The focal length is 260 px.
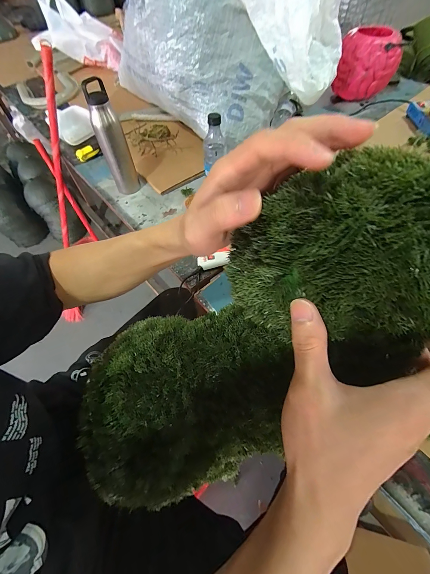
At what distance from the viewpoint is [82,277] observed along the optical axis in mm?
319

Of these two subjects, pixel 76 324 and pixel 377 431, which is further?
pixel 76 324

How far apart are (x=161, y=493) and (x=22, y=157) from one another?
6.856 ft

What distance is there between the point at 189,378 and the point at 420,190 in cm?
26.2

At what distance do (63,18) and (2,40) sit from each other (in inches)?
37.22

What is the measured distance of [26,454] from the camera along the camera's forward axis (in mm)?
298

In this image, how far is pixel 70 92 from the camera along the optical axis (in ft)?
3.386

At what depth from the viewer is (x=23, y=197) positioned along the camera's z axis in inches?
59.03

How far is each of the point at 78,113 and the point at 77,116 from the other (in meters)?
0.011

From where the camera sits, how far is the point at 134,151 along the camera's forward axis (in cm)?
80.8

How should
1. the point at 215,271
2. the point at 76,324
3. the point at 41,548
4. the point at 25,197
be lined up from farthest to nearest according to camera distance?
the point at 25,197, the point at 76,324, the point at 215,271, the point at 41,548

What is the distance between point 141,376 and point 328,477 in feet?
0.719

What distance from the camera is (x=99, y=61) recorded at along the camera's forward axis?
3.781ft

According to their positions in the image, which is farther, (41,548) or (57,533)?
(57,533)

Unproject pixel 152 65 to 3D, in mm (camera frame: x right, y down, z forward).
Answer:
(-166, -586, 686)

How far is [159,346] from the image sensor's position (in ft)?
1.091

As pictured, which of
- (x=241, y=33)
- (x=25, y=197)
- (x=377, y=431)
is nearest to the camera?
(x=377, y=431)

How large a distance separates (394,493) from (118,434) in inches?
14.94

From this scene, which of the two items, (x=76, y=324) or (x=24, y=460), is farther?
(x=76, y=324)

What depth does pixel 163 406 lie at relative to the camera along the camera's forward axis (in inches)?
11.46

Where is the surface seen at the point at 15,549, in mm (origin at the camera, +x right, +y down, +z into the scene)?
(-205, 270, 266)

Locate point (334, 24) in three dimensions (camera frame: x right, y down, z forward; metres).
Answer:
(0.361, -0.790, 0.779)

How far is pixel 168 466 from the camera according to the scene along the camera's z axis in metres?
0.279
